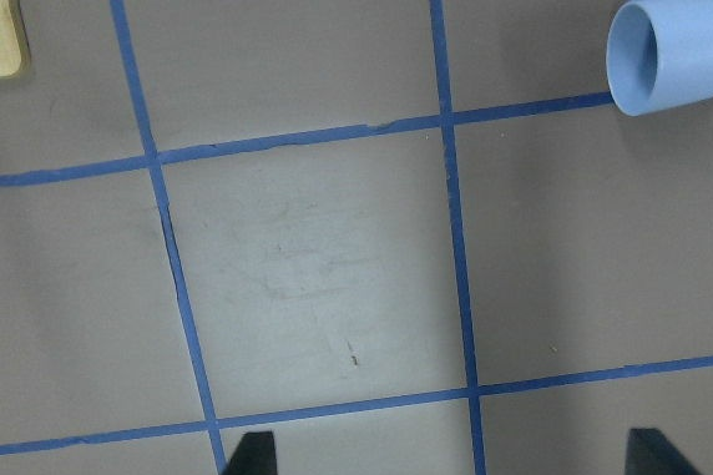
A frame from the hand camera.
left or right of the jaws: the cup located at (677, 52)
I'm going with right.
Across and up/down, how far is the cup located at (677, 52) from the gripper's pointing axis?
Shift 6.3 inches right and 5.9 inches up.
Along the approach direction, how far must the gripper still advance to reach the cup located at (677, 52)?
Close to 10.6 inches.
